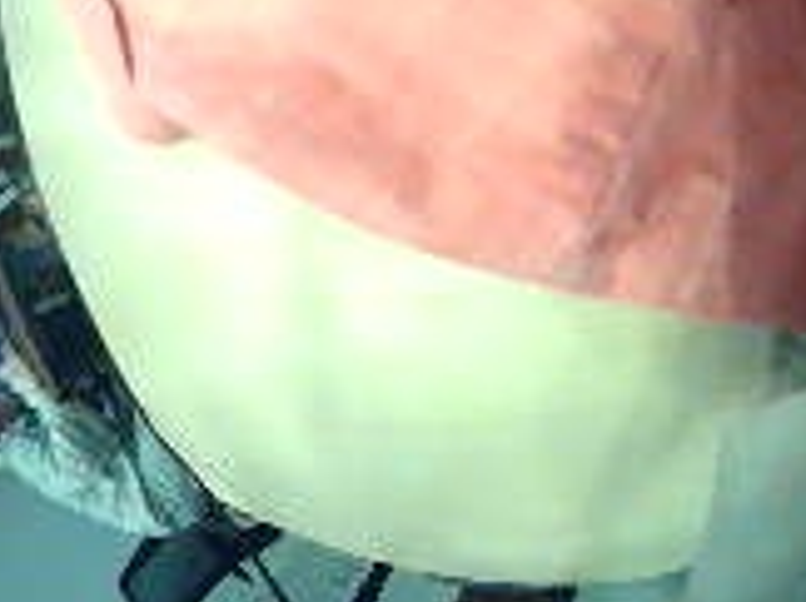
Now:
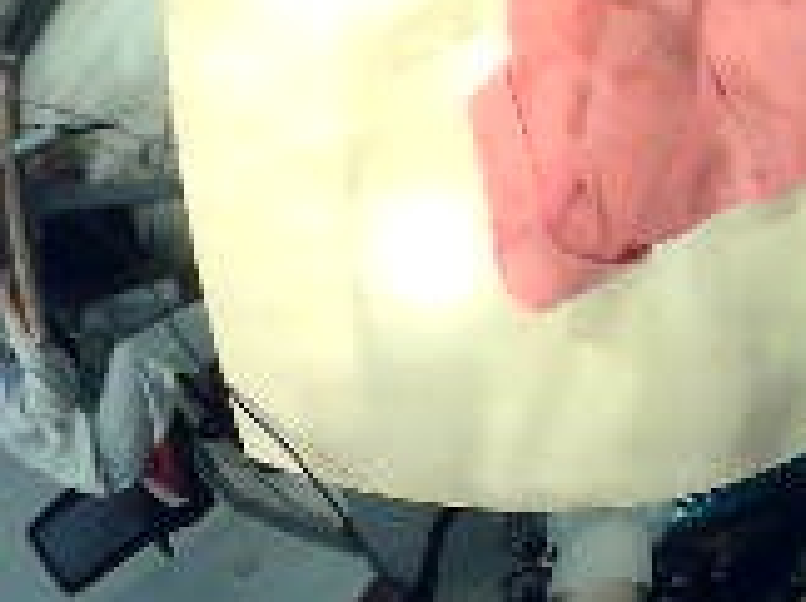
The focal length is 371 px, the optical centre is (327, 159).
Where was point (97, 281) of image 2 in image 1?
hidden
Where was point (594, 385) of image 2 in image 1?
[517, 415]
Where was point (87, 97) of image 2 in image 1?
hidden
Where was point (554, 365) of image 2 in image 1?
[412, 377]
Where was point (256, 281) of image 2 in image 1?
[100, 289]
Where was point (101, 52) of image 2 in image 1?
hidden
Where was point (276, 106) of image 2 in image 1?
[48, 80]
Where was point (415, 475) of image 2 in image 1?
[323, 525]
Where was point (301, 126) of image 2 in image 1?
[61, 91]
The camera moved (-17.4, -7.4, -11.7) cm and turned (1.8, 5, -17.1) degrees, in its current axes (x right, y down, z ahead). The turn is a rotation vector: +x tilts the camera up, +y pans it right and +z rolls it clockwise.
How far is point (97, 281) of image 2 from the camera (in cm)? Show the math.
In image 1: hidden, so can't triangulate
Depth ~ 166.0 cm
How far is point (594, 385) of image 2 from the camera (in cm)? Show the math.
In image 1: (517, 415)
Lens distortion: too large to triangulate
Depth ~ 21.1 cm
